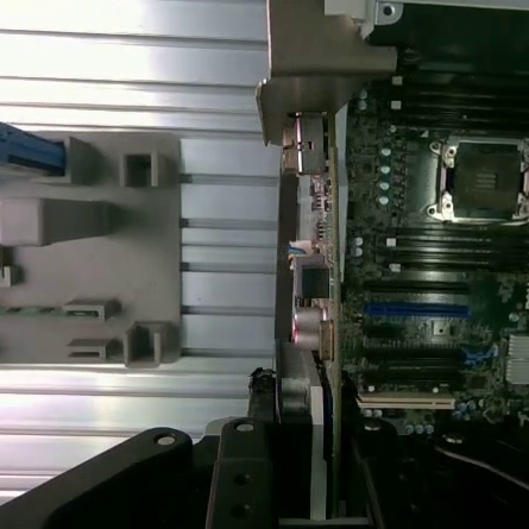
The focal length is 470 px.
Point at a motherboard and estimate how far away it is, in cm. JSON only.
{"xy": [493, 187], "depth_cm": 40.7}
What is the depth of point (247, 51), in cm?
41.0
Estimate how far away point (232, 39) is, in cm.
40.9
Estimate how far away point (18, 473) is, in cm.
43.7
